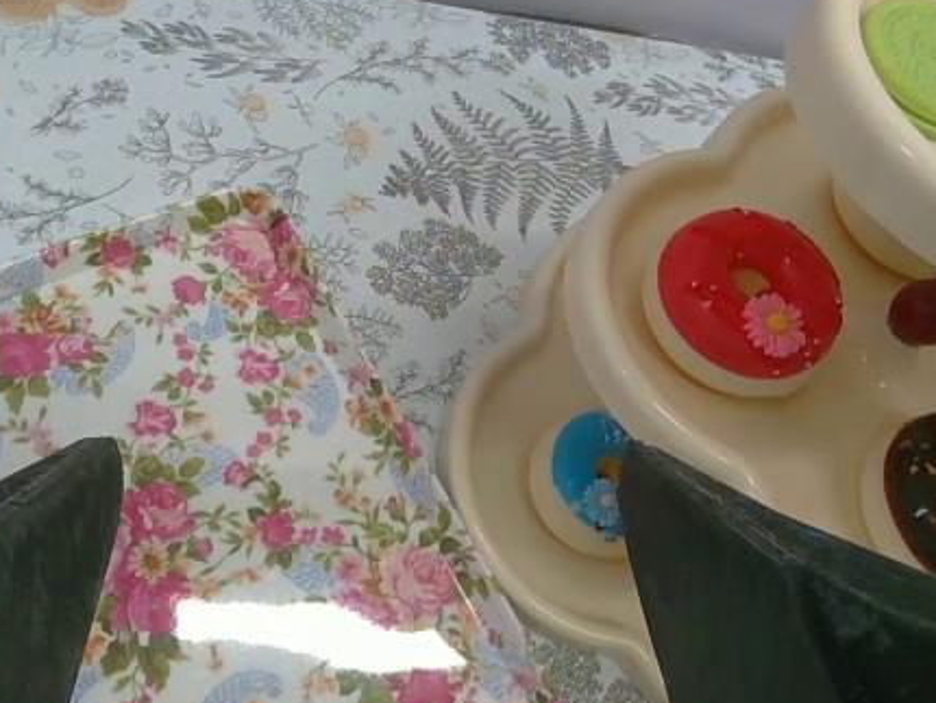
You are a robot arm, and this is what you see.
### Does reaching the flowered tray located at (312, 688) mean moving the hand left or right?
Should be left.

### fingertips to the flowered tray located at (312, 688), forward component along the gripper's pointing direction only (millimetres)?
Still 38 millimetres.

